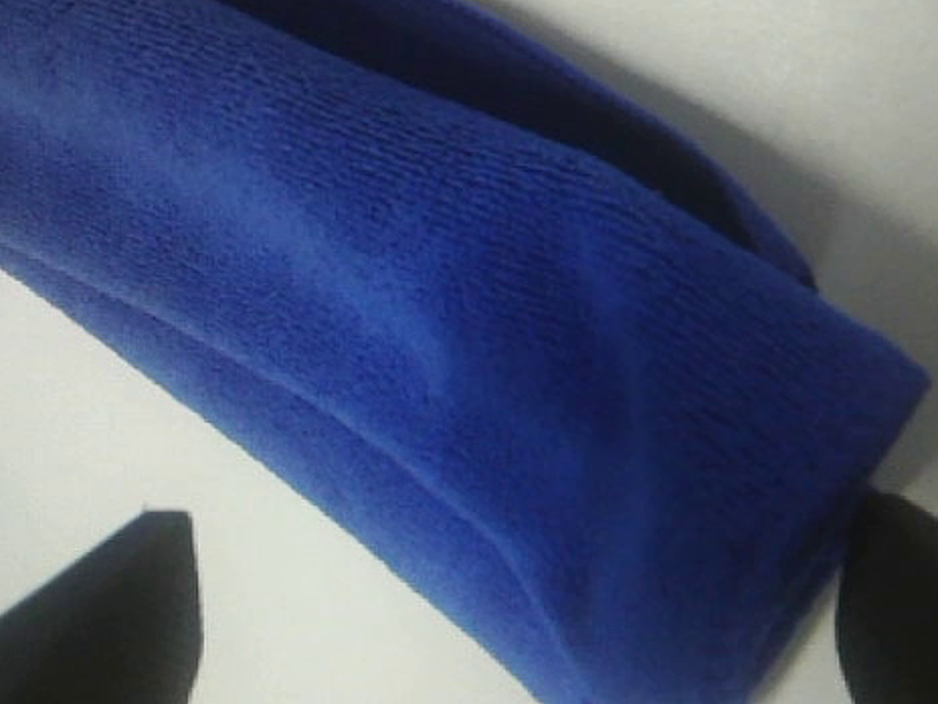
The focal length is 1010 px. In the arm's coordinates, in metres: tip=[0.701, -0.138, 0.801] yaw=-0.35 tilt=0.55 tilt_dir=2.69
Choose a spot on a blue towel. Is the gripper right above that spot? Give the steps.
Blue towel: at (441, 278)
Spot straight below the gripper: (526, 565)
Offset right in the picture ≈ -0.013 m
Offset up in the picture ≈ 0.033 m
Picture right, in the arm's axes = (cos(yaw), sin(yaw)) = (cos(-0.35), sin(-0.35)) = (0.939, -0.343)
Picture up, in the arm's axes = (-sin(yaw), cos(yaw)) = (0.343, 0.939)
Move = offset right × picture right + offset up × picture up = -0.013 × (0.939, -0.343) + 0.033 × (0.343, 0.939) = (-0.001, 0.035) m
New position = tip + move = (0.701, -0.138) + (-0.001, 0.035) = (0.700, -0.103) m
Length of the move = √((-0.001)² + 0.035²) = 0.035 m
Lined up (within 0.02 m)? 0.035 ≥ 0.02, so no
